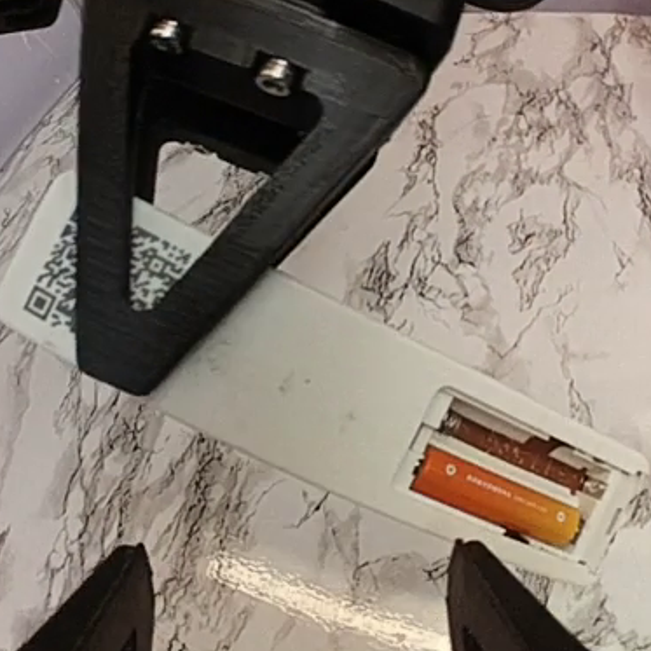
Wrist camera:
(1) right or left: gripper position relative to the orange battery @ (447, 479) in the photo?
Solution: left
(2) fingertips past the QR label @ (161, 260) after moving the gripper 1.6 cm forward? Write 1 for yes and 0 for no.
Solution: 0
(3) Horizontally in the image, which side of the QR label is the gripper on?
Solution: right
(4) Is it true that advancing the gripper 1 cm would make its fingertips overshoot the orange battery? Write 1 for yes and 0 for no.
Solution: 0
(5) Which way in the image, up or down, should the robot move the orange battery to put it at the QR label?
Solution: up
